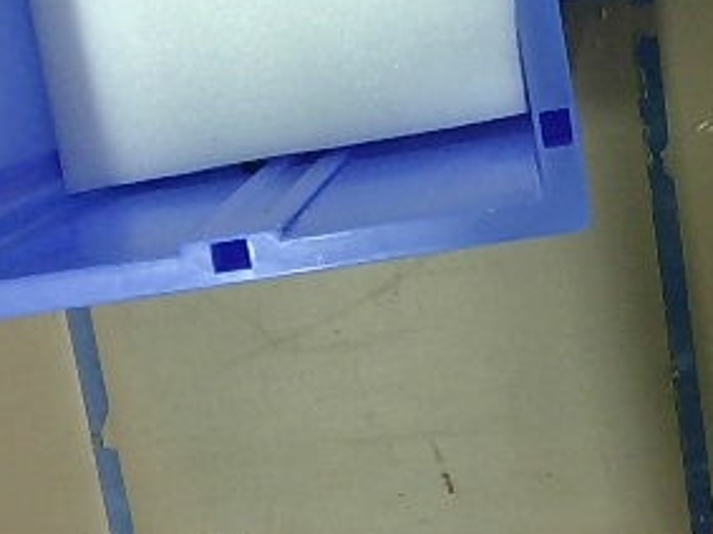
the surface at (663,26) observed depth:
43 centimetres
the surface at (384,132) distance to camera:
42 centimetres
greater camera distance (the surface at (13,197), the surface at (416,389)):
The surface at (416,389)
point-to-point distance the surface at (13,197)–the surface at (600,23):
22 centimetres
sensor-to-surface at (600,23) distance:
43 centimetres
